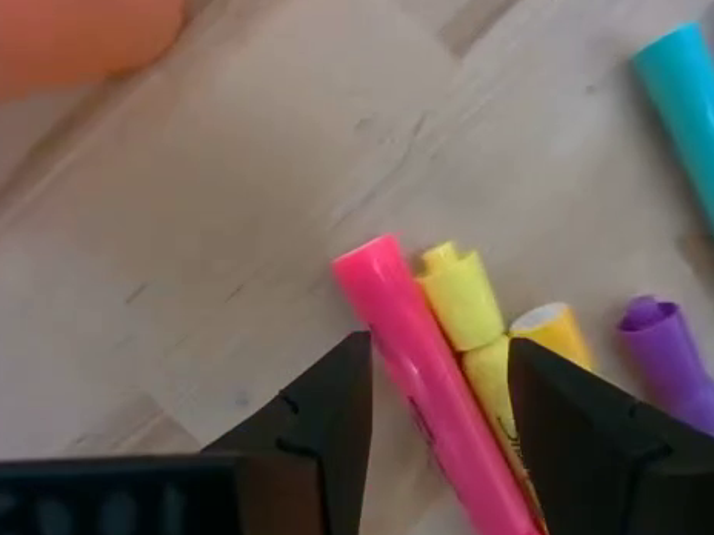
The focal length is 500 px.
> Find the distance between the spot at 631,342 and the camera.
5.5in.
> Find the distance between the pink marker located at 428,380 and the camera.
5.0in.
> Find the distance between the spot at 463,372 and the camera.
5.3in.
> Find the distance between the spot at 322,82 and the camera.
5.5in.
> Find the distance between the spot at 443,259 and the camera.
5.2in.
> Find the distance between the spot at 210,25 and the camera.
5.4in.
